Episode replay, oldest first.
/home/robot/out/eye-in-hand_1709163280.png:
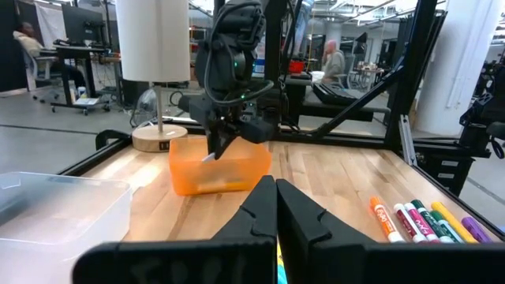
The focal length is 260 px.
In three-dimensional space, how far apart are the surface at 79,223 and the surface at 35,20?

About 432.6 cm

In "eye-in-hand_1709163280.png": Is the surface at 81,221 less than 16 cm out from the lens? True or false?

False

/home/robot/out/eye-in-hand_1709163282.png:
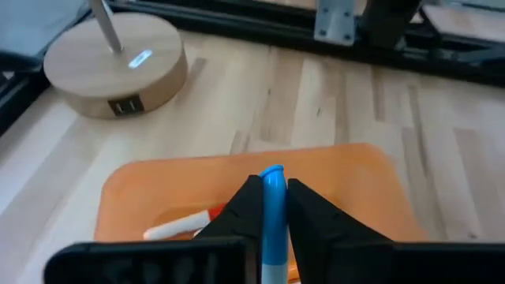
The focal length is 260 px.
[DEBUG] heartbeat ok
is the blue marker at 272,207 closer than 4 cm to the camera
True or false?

False

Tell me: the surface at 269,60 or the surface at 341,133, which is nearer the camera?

The surface at 341,133

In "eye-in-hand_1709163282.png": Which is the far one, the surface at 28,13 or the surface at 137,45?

The surface at 28,13

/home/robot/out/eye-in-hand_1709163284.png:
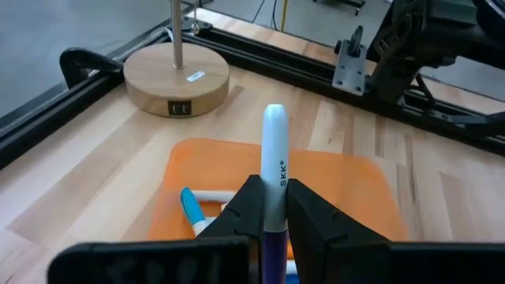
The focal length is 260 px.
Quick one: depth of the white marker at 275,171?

About 9.9 cm

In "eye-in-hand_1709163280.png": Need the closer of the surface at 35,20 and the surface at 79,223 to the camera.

The surface at 79,223

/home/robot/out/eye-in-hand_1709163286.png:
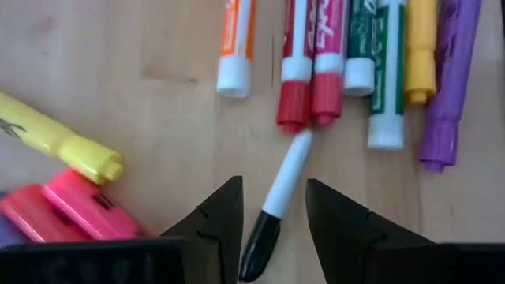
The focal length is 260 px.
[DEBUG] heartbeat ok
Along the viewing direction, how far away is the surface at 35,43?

About 14.9 cm

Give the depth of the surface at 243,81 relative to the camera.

About 14.5 cm

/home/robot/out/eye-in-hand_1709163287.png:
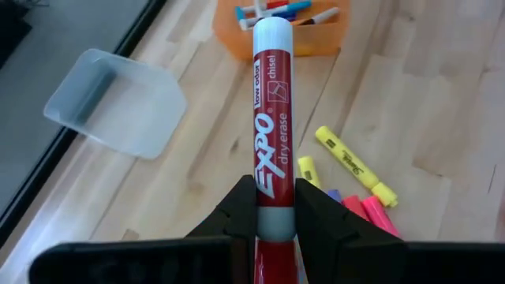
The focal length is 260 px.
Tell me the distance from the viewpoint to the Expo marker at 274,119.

About 9.7 cm

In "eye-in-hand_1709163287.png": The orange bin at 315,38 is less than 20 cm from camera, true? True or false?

False

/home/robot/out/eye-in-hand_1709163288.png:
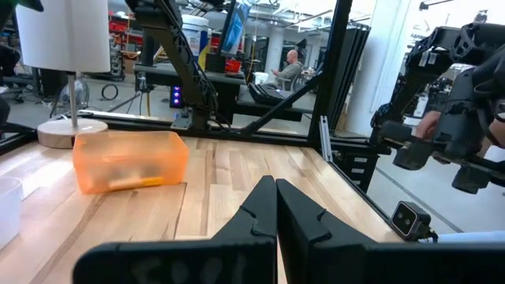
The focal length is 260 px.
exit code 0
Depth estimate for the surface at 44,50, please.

About 47.1 cm

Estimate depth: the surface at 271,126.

About 88.9 cm

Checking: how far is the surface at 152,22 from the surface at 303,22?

About 374.9 cm

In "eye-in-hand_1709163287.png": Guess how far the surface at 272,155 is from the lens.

About 9.6 cm

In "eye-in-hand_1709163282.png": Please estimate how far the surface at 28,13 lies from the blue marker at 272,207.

About 45.0 cm

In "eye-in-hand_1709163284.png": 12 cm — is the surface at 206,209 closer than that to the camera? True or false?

False

